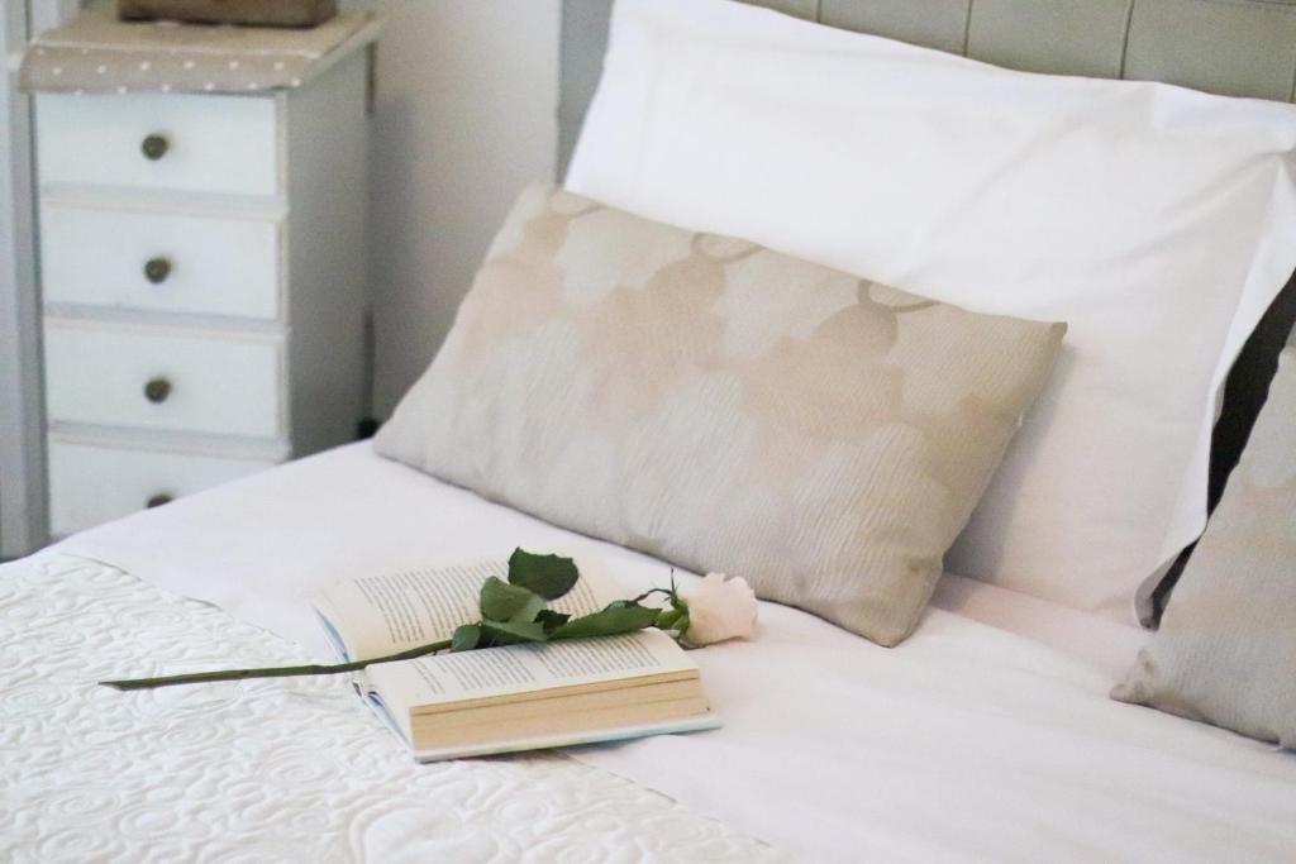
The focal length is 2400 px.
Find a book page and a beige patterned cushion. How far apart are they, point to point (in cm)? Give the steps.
Book page: at (522, 668), depth ≈ 159.0 cm
Beige patterned cushion: at (724, 406), depth ≈ 181.8 cm
Gap in the image plane ≈ 22.6 cm
Depth gap = 181.8 - 159.0 = 22.8 cm
Straight-line distance = √(gap in the image plane² + depth gap²) = √(22.6² + 22.8²) = 32.1 cm
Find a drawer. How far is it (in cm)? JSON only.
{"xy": [168, 135], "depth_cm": 220.6}
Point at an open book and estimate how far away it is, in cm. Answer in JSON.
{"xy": [505, 672], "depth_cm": 158.3}
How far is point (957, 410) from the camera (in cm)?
175.9
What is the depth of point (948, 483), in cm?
175.7
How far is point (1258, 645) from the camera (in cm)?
159.9
